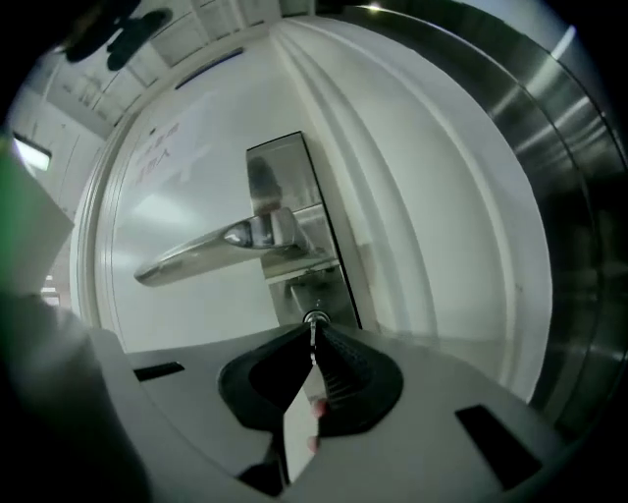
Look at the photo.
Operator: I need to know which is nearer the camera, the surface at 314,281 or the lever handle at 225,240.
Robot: The lever handle at 225,240.
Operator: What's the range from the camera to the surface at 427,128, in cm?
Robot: 8.5 centimeters.
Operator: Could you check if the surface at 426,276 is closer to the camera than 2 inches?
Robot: No.
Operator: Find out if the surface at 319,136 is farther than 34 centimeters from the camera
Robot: No.
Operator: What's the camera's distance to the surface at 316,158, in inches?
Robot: 5.4 inches.
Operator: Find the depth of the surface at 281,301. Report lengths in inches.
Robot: 4.7 inches.
